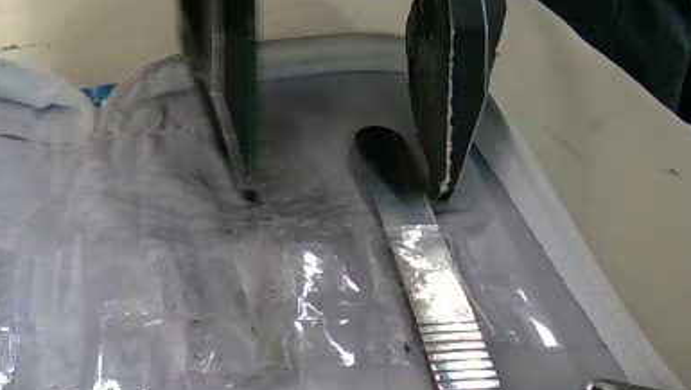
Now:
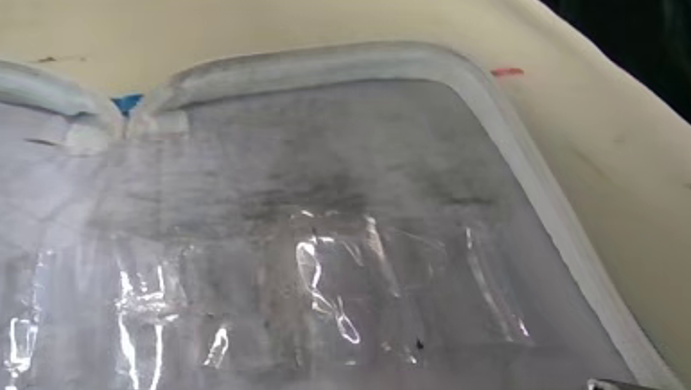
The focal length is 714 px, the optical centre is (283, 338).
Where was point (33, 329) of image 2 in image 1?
[14, 338]
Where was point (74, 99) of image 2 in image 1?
[43, 91]
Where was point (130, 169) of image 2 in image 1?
[105, 166]
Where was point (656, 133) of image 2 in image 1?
[631, 120]
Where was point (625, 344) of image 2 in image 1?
[610, 338]
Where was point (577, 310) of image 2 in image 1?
[561, 303]
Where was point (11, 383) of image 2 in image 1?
out of view
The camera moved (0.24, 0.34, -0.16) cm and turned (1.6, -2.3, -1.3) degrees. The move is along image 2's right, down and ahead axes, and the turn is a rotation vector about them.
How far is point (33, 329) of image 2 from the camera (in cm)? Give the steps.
Same point in image 1: (14, 338)
Lens distortion: small
With the camera's turn undone = (14, 338) rotated by (-1.6, 2.3, 1.3) degrees = (46, 352)
Parallax in y = 352 - 329 = 23 px
Pixels from centre = 352 - 338 = 14 px
Depth = (focal length × move down - pixels from centre × move ahead) / parallax = (714 × 0.34 - 14 × (-0.16)) / 23 = (242.76 - (-2.24)) / 23 = 245 / 23 = 10.7 cm
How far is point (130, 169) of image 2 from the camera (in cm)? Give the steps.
Same point in image 1: (105, 166)
Lens distortion: small
With the camera's turn undone = (105, 166) rotated by (-1.6, 2.3, 1.3) degrees = (140, 185)
Parallax in y = 185 - 169 = 16 px
Pixels from centre = 185 - 338 = -153 px
Depth = (focal length × move down - pixels from centre × move ahead) / parallax = (714 × 0.34 - (-153) × (-0.16)) / 16 = (242.76 - 24.48) / 16 = 218.28 / 16 = 13.6 cm
